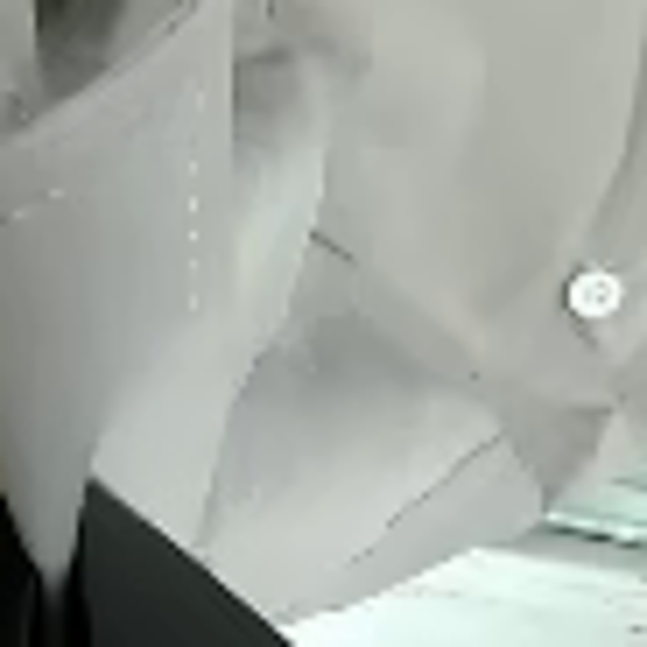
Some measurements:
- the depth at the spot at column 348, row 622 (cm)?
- ~44.6 cm
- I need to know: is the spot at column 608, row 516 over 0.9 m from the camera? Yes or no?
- no
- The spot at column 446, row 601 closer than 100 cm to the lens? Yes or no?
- yes
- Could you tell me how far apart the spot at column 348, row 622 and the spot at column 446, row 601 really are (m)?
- ~0.027 m
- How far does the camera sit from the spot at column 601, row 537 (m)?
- ~0.444 m
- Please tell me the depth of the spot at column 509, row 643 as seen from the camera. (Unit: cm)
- ~45.2 cm
